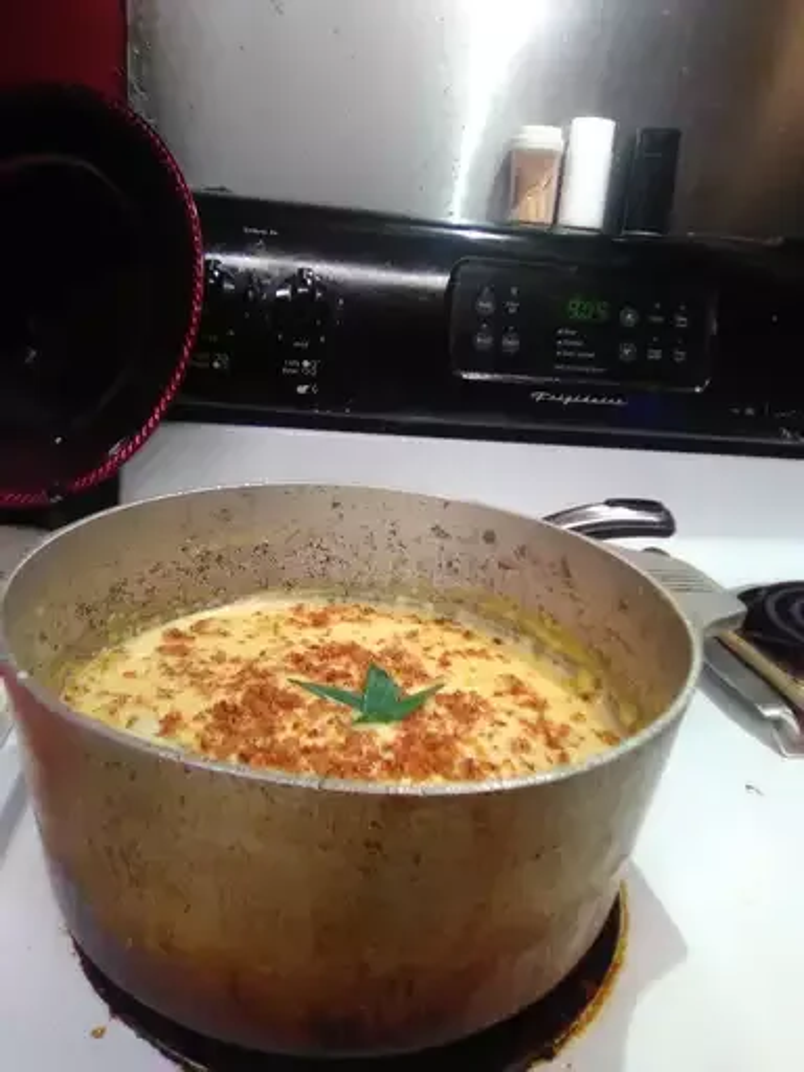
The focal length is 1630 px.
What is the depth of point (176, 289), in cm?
134.3
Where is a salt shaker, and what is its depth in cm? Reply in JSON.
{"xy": [587, 174], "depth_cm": 156.5}
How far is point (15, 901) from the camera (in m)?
1.044
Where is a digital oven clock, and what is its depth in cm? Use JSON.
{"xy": [578, 327], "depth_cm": 146.0}
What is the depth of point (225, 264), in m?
1.399
